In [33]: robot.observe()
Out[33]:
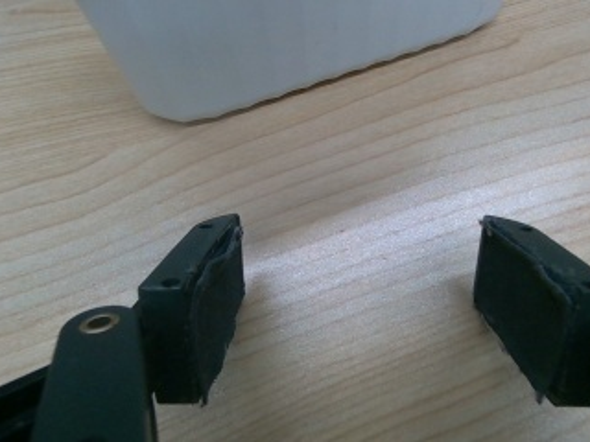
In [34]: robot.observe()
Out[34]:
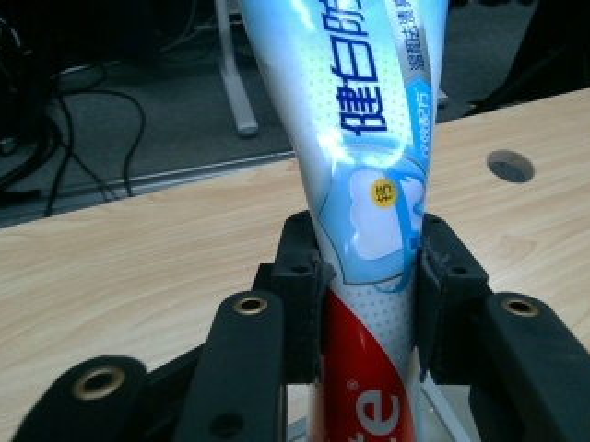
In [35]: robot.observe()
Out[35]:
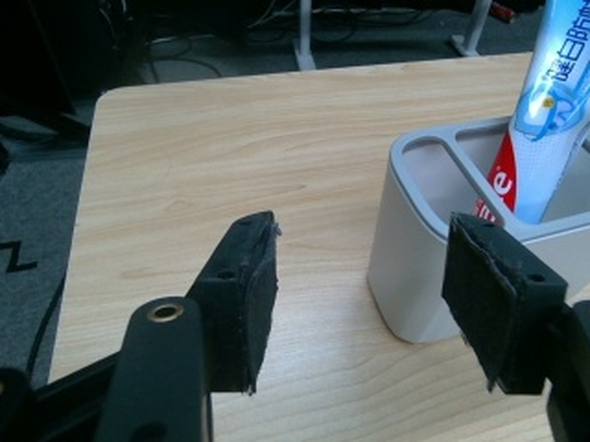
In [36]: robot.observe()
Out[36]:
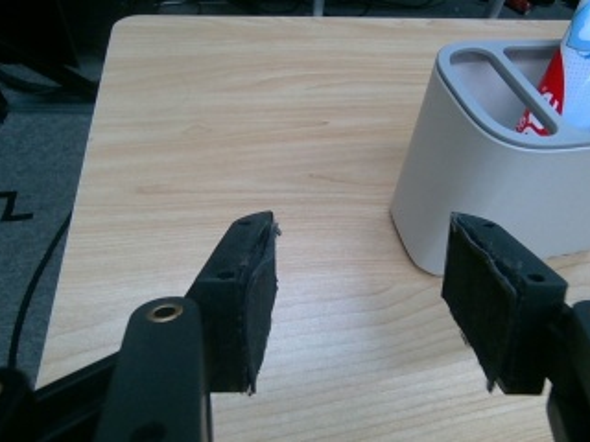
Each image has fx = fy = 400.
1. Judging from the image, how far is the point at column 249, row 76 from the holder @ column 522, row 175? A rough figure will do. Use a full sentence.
A string stretched from the point at column 249, row 76 to the holder @ column 522, row 175 would measure 260 millimeters.
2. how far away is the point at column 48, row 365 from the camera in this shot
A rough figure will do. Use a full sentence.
The camera sees the point at column 48, row 365 at a depth of 202 millimeters.
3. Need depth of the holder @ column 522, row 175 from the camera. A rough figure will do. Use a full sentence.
The camera's distance to the holder @ column 522, row 175 comes out to 163 millimeters.
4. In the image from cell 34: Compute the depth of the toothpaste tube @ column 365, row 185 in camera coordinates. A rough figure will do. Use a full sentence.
The picture puts the toothpaste tube @ column 365, row 185 at a depth of 85 millimeters.
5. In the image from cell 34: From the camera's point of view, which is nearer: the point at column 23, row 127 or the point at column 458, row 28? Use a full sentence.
Of the two, the point at column 23, row 127 and the point at column 458, row 28, the one nearest the camera is the point at column 23, row 127.
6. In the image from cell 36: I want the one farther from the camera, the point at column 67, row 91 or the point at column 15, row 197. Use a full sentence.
Measured from the camera, the farther of the point at column 67, row 91 and the point at column 15, row 197 is the point at column 67, row 91.
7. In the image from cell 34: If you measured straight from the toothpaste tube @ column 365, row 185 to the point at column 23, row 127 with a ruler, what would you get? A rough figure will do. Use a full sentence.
A string stretched from the toothpaste tube @ column 365, row 185 to the point at column 23, row 127 would measure 1511 millimeters.
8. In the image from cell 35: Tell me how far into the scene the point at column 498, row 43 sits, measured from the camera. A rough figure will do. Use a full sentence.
Seen from the camera, the point at column 498, row 43 lies at a depth of 1823 millimeters.
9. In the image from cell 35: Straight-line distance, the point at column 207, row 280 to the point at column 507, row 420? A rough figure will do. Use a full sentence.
A string stretched from the point at column 207, row 280 to the point at column 507, row 420 would measure 226 millimeters.
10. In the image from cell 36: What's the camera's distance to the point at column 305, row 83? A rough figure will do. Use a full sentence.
The depth of the point at column 305, row 83 is 356 millimeters.
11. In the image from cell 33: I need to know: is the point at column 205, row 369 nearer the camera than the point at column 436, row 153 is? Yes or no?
yes
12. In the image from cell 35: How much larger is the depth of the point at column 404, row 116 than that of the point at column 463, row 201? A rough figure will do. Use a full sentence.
The offset in depth of the point at column 404, row 116 relative to the point at column 463, row 201 is 171 millimeters.
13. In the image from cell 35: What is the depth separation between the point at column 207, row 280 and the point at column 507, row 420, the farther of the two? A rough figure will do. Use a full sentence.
Along the depth axis, the point at column 507, row 420 lies beyond the point at column 207, row 280 by 146 millimeters.
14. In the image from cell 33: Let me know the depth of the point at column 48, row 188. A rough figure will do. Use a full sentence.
The range from the camera to the point at column 48, row 188 is 133 millimeters.
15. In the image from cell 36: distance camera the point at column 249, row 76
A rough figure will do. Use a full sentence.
The scene depth at the point at column 249, row 76 is 357 millimeters.
